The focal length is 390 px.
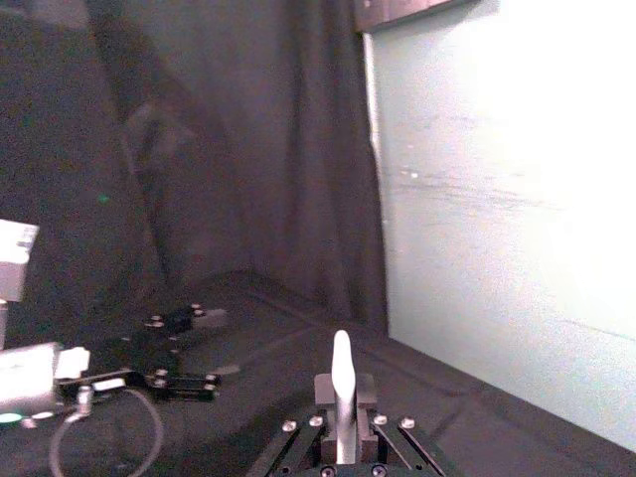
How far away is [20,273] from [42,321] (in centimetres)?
57.6

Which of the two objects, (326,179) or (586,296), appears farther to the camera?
(326,179)

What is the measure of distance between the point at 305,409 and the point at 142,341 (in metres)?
0.20

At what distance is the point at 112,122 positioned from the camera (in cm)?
69.2

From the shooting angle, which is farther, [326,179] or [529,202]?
[326,179]

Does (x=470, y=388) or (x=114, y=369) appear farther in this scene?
(x=470, y=388)

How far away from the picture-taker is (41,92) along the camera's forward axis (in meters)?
0.63

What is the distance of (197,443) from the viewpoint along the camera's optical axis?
41.1 centimetres

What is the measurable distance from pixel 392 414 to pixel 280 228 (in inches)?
21.27

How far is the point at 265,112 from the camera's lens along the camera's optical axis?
81.0cm

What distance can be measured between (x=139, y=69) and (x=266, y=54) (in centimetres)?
24.2

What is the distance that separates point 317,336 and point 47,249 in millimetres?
511

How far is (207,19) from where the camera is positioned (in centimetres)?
72.2

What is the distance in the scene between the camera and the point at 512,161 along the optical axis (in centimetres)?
65.9

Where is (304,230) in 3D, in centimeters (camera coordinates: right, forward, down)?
(-3.0, 90.3, -2.1)

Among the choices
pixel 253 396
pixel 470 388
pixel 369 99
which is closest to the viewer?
pixel 470 388

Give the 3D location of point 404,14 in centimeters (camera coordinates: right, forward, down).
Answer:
(15.8, 70.0, -40.5)

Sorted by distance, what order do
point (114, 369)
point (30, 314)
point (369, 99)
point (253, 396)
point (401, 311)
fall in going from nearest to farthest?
point (114, 369) → point (253, 396) → point (30, 314) → point (369, 99) → point (401, 311)

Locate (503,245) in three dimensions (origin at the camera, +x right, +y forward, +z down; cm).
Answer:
(33.9, 71.2, 1.3)

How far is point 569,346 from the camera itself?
2.179 ft

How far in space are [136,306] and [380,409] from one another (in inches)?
21.76

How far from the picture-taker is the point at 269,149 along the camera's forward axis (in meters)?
0.83

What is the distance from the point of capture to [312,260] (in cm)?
92.5
